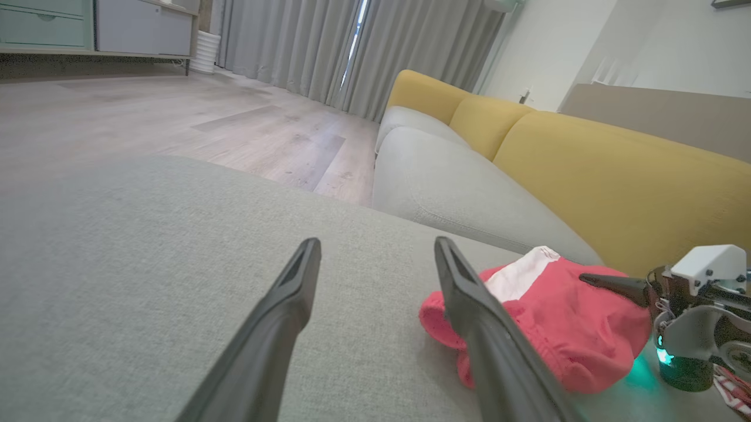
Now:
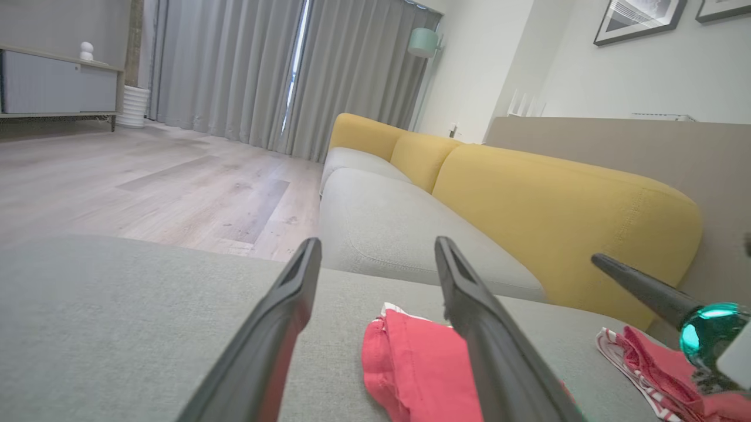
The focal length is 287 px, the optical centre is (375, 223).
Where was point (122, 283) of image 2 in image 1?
[224, 197]
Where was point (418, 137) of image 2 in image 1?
[483, 101]
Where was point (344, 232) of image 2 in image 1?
[405, 187]
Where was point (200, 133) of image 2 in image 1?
[264, 83]
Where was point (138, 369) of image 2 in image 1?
[247, 265]
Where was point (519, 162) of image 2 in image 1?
[600, 134]
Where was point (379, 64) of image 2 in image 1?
[449, 17]
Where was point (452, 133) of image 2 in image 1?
[522, 99]
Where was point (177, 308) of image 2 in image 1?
[272, 223]
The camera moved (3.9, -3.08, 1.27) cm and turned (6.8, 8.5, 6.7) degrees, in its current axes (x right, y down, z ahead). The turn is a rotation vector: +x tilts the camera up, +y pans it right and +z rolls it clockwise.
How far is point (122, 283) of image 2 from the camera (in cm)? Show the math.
Same point in image 1: (224, 197)
Lens distortion: too large to triangulate
Estimated depth ≈ 28.2 cm
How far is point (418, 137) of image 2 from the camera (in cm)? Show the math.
Same point in image 1: (483, 101)
Lens distortion: small
Corrected for the turn = (483, 101) rotated by (-6.8, -8.5, -6.7) degrees = (422, 135)
Disparity in x = 422 - 418 = 4 px, too small to triangulate
Estimated depth ≈ 222.8 cm
